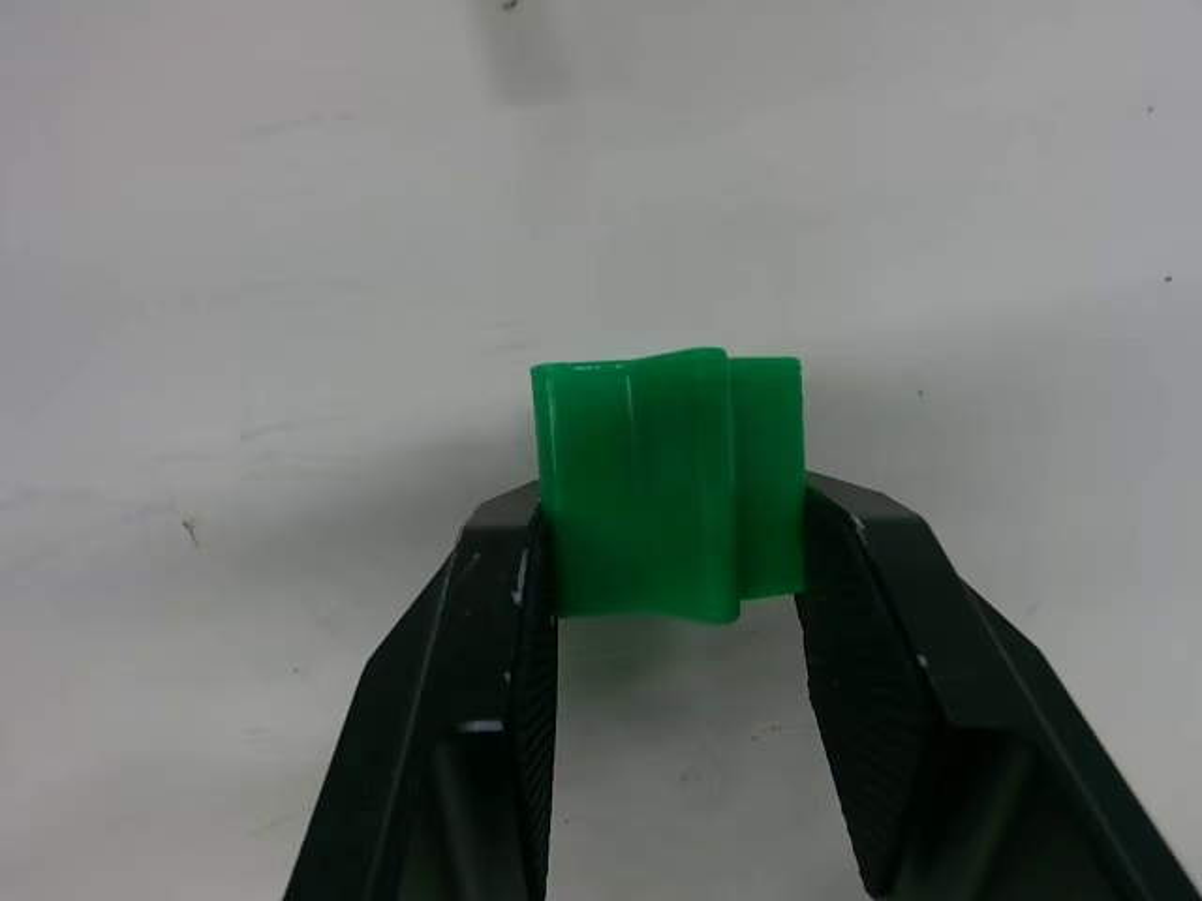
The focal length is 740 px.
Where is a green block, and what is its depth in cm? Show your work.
Pixel: (673, 451)
Edge pixels: (542, 492), (804, 482)
Apparent span = sqrt((804 - 542)^2 + (492 - 482)^2) = 262 px
Real span ≈ 3.0 cm
Depth = focal length * real span / apparent span = 740 * 3.0 / 262 = 8.5 cm
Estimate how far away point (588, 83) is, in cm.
10.8
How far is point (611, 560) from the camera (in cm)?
8.3
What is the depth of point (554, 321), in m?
0.10
